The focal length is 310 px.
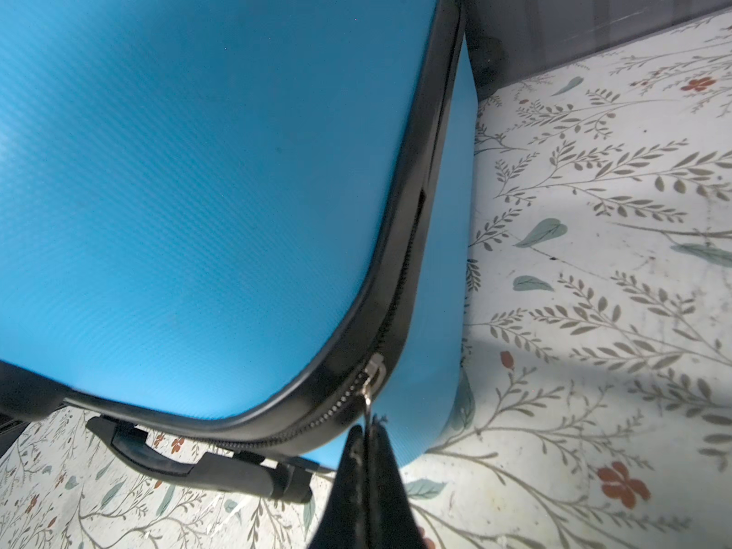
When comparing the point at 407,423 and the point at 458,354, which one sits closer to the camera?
the point at 407,423

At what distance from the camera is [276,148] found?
7.0 cm

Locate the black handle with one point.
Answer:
[229,473]

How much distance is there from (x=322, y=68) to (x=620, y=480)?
0.175m

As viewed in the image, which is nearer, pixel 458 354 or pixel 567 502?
pixel 567 502

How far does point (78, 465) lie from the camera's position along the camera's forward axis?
14.25 inches

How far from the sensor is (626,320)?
0.151 meters

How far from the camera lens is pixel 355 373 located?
0.097 meters

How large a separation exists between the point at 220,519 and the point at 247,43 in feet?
0.861

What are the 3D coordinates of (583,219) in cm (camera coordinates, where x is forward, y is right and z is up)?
(19.4, 13.9, 3.3)

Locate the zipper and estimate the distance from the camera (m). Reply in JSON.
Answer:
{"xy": [402, 294], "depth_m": 0.110}

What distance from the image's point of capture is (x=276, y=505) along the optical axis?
0.197 m

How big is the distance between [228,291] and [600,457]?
0.517ft

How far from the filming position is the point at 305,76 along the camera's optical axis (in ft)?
0.248

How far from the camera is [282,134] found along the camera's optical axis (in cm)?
7.1

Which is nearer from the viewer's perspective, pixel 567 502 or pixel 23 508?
pixel 567 502

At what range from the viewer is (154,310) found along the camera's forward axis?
0.067 m

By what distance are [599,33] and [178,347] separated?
43.4 cm

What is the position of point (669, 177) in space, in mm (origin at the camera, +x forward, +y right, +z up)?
(179, 180, 54)
